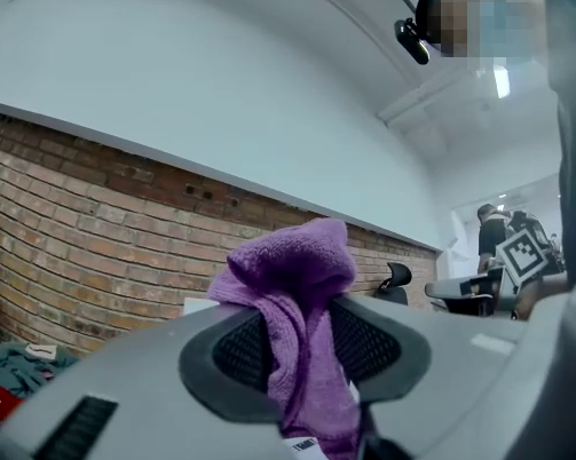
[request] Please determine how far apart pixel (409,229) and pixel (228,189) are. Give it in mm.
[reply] About 1549 millimeters apart.
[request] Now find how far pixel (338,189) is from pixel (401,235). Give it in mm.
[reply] It comes to 803 millimeters.
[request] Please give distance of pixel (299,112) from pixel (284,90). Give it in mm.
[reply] It comes to 171 millimeters.
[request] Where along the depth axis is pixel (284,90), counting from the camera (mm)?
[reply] It's 833 millimeters away.
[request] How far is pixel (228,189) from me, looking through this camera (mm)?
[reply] It's roughly 735 millimeters from the lens.
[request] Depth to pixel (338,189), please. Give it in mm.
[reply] Pixel (338,189) sits about 920 millimeters away.
